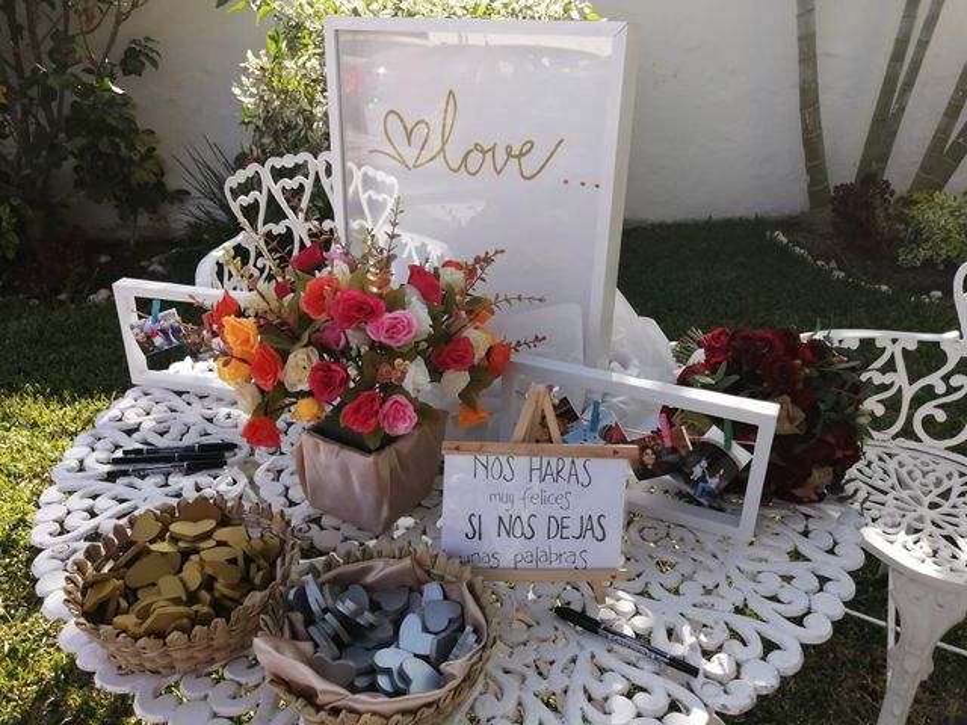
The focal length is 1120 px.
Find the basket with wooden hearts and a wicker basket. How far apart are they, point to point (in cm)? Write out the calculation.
Basket with wooden hearts: pixel (182, 585), depth ~ 104.6 cm
Wicker basket: pixel (200, 638), depth ~ 101.0 cm
Gap in the image plane ~ 4.8 cm
Depth gap = 104.6 - 101.0 = 3.6 cm
Straight-line distance = sqrt(gap in the image plane**2 + depth gap**2) = sqrt(4.8**2 + 3.6**2) = 6.0 cm
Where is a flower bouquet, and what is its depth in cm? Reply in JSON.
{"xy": [360, 366], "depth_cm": 114.2}
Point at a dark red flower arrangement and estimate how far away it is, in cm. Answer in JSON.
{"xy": [798, 397], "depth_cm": 125.6}
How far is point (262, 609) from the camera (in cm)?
105.0
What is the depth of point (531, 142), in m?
1.400
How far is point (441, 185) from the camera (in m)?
1.473
